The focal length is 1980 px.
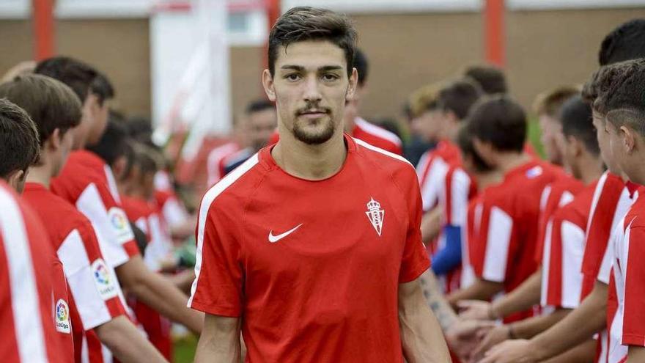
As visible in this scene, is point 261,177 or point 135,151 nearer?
point 261,177

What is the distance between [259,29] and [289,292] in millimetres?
46609

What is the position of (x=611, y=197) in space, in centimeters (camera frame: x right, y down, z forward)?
(110, 6, 752)

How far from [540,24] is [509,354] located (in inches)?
1646

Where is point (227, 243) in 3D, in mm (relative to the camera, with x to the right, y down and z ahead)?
(-293, 190, 6113)

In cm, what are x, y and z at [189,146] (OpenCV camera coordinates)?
(-257, -68, 3825)

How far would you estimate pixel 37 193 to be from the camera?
7094mm

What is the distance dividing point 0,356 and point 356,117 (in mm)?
8203

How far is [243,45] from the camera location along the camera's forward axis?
5381cm

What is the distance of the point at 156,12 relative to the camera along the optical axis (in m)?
52.5

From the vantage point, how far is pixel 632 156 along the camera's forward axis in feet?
20.0

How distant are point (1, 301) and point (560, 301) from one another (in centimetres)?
492

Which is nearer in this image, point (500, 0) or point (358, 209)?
point (358, 209)

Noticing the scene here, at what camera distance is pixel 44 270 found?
4.27 meters

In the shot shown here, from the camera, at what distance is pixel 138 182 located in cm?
1485

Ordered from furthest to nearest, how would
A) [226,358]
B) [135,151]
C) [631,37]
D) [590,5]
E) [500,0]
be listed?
[590,5], [500,0], [135,151], [631,37], [226,358]

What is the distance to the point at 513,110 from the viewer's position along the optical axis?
11453 mm

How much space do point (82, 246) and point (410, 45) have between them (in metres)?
47.9

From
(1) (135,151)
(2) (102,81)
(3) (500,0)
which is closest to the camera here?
(2) (102,81)

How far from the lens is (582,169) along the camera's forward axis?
9398 millimetres

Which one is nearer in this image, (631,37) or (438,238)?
(631,37)

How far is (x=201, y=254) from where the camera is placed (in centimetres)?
618

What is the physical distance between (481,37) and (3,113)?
151 feet
